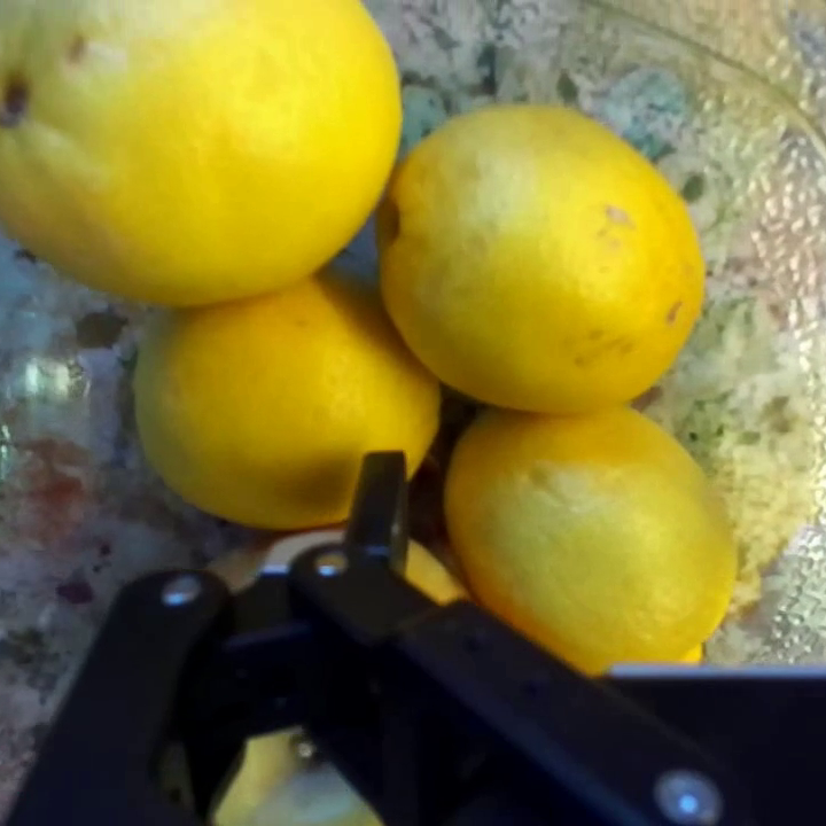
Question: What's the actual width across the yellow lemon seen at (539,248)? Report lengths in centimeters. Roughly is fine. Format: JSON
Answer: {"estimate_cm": 6}

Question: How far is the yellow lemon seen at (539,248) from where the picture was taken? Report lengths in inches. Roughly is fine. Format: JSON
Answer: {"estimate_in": 6}

